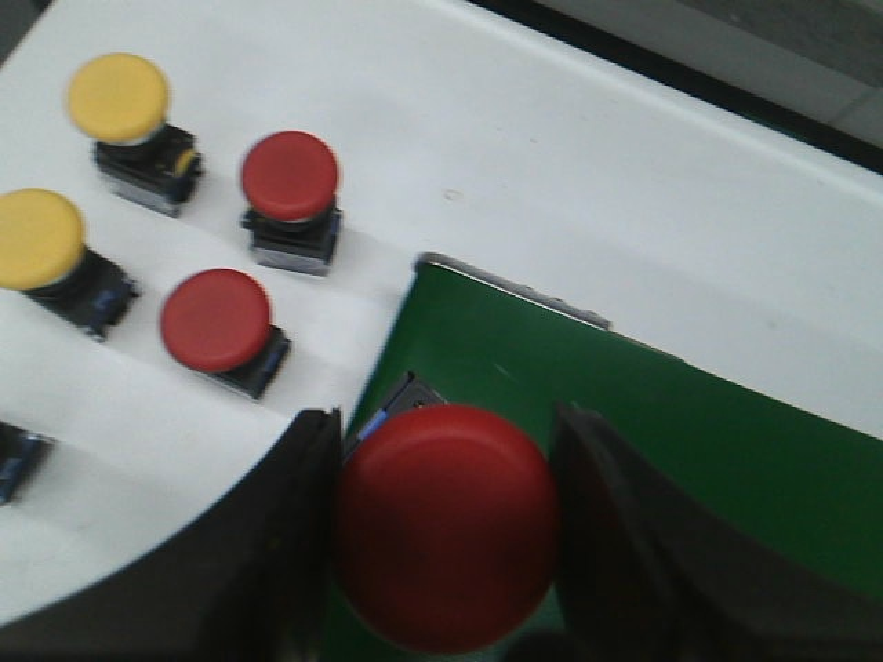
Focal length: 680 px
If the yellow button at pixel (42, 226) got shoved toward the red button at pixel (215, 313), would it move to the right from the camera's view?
yes

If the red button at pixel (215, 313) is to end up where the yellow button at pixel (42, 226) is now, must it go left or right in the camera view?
left

